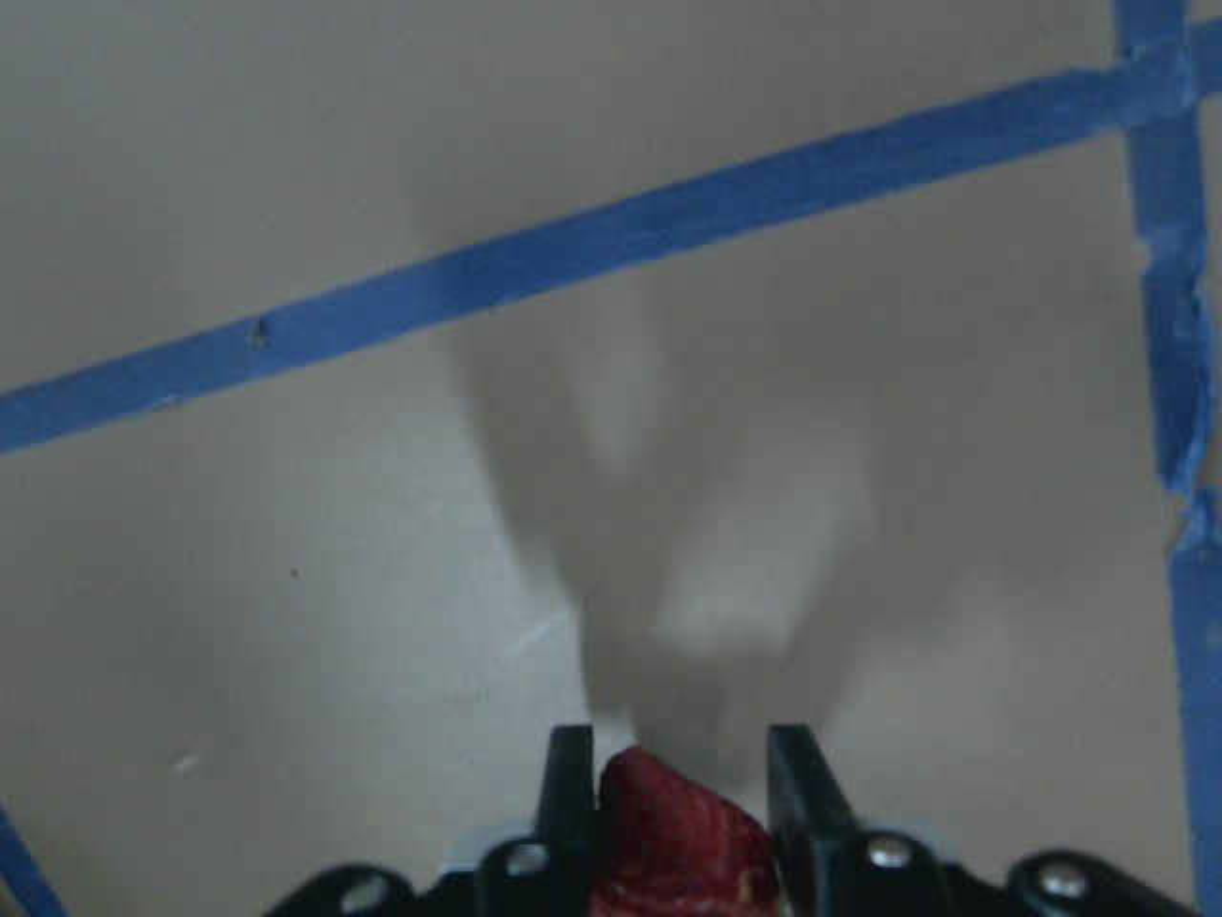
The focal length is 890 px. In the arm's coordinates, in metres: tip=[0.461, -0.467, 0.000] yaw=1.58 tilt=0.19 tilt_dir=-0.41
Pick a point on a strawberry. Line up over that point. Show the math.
Strawberry: at (680, 851)
Spot straight below the gripper: (680, 781)
Offset right in the picture ≈ 0.000 m
Offset up in the picture ≈ 0.001 m
Picture right, in the arm's axes = (cos(yaw), sin(yaw)) = (cos(1.58), sin(1.58)) = (-0.009, 1.000)
Picture up, in the arm's axes = (-sin(yaw), cos(yaw)) = (-1.000, -0.009)
Move = offset right * picture right + offset up * picture up = 0.000 * (-0.009, 1.000) + 0.001 * (-1.000, -0.009) = (-0.001, 0.000) m
New position = tip + move = (0.461, -0.467) + (-0.001, 0.000) = (0.460, -0.467) m
Distance to move = sqrt((-0.001)^2 + 0.000^2) = 0.001 m
Lined up already (within 0.02 m)? 0.001 < 0.02, so yes
